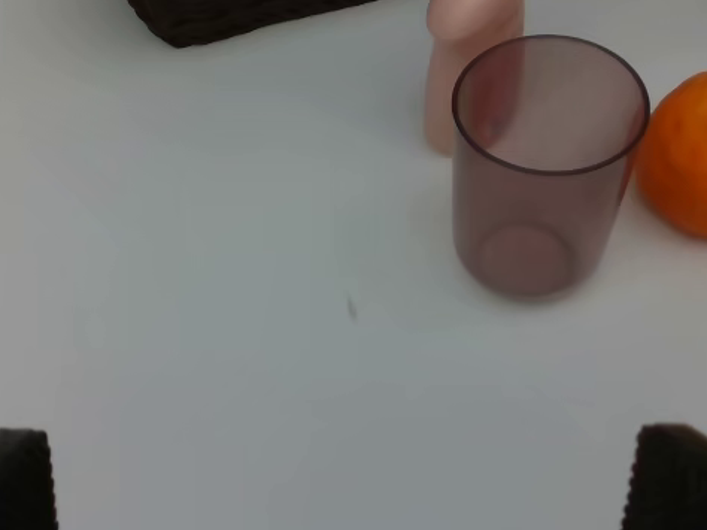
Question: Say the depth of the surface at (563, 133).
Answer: 15.2 inches

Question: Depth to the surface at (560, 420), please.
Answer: 14.8 inches

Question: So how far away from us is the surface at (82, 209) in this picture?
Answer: 17.2 inches

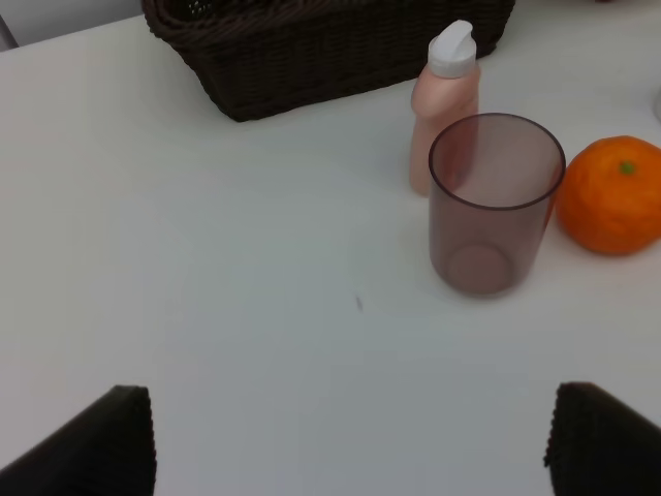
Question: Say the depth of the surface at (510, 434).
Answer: 13.7 inches

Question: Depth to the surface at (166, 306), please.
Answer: 16.2 inches

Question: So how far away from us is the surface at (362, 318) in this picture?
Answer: 15.6 inches

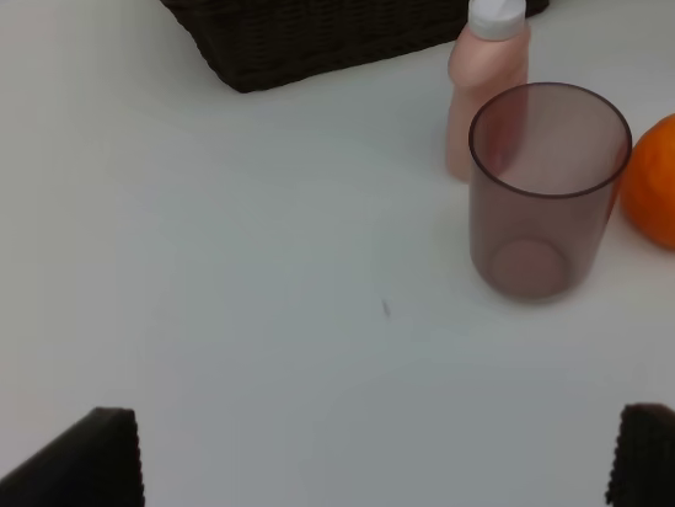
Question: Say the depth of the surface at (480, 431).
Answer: 14.2 inches

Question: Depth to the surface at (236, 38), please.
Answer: 18.2 inches

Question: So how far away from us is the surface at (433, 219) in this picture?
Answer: 17.1 inches

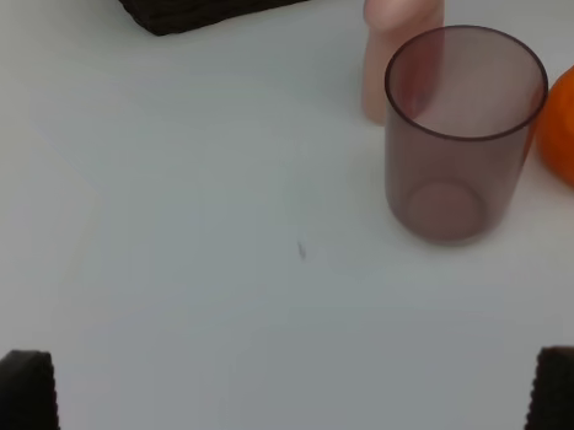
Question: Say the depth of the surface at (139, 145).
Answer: 17.6 inches

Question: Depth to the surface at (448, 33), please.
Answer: 13.9 inches

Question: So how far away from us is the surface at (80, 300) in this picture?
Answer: 15.5 inches

